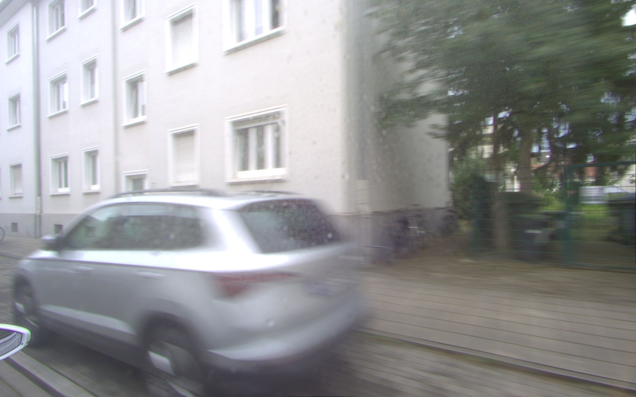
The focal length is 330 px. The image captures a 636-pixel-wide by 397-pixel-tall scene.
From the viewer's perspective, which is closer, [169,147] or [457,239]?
[169,147]

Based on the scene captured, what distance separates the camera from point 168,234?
2.39 m

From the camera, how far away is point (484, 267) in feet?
21.0

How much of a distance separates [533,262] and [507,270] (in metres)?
0.88

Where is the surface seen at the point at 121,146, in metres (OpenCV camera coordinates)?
(-6.63, -1.88, 10.96)

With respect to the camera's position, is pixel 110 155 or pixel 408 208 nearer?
pixel 408 208

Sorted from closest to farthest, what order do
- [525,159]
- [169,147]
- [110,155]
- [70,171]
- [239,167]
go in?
[239,167], [169,147], [110,155], [70,171], [525,159]

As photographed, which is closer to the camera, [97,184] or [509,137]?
[97,184]

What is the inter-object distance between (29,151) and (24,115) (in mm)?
1724

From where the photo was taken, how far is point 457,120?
5.53 meters

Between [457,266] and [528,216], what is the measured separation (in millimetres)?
2548

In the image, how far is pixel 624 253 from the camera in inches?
308

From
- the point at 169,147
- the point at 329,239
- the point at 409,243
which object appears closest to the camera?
the point at 329,239

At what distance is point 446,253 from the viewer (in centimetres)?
834

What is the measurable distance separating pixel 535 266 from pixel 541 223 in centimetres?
83

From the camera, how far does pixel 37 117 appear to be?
14.1 m

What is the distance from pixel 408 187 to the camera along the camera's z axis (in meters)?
9.84

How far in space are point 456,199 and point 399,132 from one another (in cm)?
1213

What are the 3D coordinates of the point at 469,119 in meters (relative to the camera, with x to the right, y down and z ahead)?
(2.60, -1.40, 5.58)

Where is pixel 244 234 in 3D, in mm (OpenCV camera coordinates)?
(-473, 185, 2084)

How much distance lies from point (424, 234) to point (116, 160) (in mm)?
10258

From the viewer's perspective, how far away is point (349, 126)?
6.53 meters

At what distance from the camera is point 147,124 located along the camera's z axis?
10.1m
